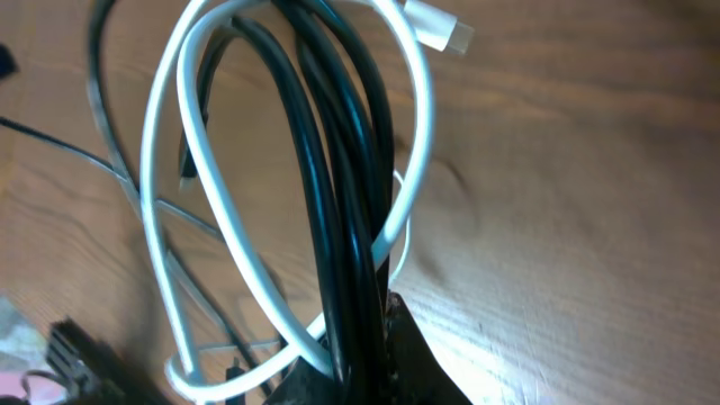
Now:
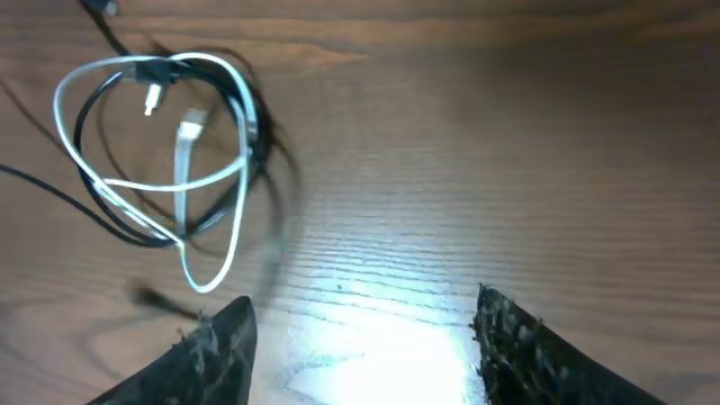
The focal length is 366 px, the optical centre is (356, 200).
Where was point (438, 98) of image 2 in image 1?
[640, 172]
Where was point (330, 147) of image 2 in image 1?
[507, 194]
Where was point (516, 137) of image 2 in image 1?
out of view
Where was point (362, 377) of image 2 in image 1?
out of view
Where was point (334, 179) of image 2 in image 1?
[503, 224]
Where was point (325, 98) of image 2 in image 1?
[514, 147]
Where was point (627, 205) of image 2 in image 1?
out of view
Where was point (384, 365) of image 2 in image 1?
out of view
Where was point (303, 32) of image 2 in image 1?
[507, 83]
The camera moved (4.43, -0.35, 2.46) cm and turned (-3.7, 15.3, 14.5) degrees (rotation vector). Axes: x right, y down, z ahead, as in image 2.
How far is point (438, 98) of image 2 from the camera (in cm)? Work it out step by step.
Same point in image 1: (640, 172)
Lens distortion: small
Without the rotation = (640, 172) rotated by (3.7, -15.3, -14.5) degrees = (495, 104)
Parallax in x = 495 - 438 = 57 px
Pixels from centre = 495 - 356 = 139 px
Depth = (focal length · move right - pixels from centre · move ahead) / parallax = (366 · 4.43 - 139 · 2.46) / 57 = (1621.38 - 341.94) / 57 = 1279.44 / 57 = 22.4 cm
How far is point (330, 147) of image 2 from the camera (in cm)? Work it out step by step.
Same point in image 1: (507, 194)
Lens distortion: small
Without the rotation = (507, 194) rotated by (3.7, -15.3, -14.5) degrees = (395, 148)
Parallax in x = 395 - 330 = 65 px
Pixels from centre = 395 - 356 = 39 px
Depth = (focal length · move right - pixels from centre · move ahead) / parallax = (366 · 4.43 - 39 · 2.46) / 65 = (1621.38 - 95.94) / 65 = 1525.44 / 65 = 23.5 cm
